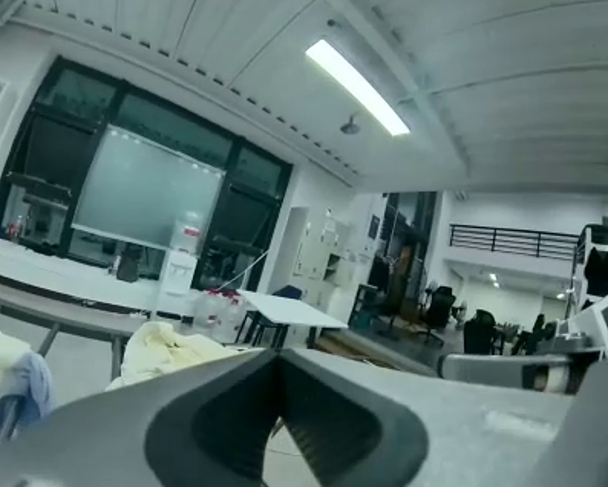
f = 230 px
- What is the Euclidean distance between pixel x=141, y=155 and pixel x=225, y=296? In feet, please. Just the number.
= 6.6
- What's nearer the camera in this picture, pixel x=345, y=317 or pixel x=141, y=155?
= pixel x=141, y=155
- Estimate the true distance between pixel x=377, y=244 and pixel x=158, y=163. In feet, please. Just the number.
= 14.0
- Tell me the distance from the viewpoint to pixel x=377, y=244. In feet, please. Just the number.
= 15.9
